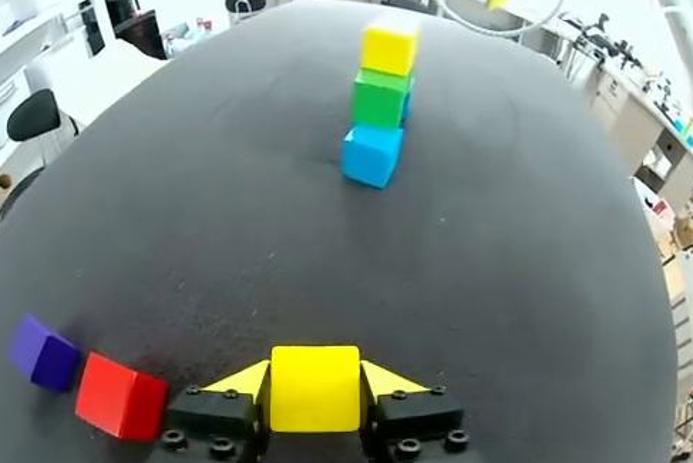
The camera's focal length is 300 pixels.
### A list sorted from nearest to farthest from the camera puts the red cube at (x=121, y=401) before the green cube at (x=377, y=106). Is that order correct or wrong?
Correct.

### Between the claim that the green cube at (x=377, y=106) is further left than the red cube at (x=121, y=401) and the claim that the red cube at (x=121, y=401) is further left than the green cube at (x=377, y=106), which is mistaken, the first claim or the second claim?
The first claim.

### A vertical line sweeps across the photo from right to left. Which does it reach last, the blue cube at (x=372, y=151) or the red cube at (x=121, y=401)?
The red cube.

